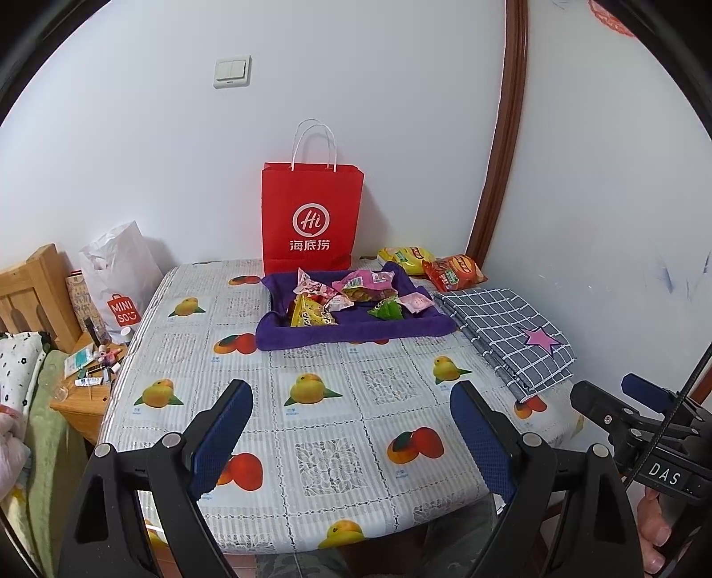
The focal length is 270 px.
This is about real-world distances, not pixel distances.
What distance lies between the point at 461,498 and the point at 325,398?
0.24 meters

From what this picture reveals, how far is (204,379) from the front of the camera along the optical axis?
0.38 meters

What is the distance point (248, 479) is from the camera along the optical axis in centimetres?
26.6

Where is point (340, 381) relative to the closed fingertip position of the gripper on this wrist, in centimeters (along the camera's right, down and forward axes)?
(-1.6, 7.9, 29.1)

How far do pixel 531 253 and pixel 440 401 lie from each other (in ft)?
1.89

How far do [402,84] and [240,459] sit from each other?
856 mm

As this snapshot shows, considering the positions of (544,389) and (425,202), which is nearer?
(544,389)

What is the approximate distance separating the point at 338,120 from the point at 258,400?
643 mm

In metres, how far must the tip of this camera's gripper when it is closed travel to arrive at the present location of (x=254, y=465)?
0.25

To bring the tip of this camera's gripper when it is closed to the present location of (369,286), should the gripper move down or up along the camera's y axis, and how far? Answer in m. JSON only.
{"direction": "up", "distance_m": 0.078}

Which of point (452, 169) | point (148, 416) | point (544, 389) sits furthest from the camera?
point (452, 169)

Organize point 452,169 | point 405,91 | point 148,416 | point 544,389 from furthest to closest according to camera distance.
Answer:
point 452,169
point 405,91
point 544,389
point 148,416

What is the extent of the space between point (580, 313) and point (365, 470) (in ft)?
2.10

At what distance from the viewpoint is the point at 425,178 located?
720mm

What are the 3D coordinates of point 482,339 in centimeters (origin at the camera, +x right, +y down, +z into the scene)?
(26.7, 6.2, 51.2)

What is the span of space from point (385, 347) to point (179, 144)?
682 mm

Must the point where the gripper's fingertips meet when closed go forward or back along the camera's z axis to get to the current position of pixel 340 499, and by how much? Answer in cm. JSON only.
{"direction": "forward", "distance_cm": 13.3}

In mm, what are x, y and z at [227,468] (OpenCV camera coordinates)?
(-153, 197, 271)

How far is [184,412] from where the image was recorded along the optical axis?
32.2cm

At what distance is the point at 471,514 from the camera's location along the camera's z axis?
340 millimetres

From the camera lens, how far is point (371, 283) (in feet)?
1.77

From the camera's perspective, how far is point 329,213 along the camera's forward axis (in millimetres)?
597

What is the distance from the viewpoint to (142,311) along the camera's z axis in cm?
56.7

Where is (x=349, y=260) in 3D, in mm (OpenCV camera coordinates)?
(-4, -125, 698)

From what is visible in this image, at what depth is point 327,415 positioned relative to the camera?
361 mm

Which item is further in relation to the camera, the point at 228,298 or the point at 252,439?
the point at 228,298
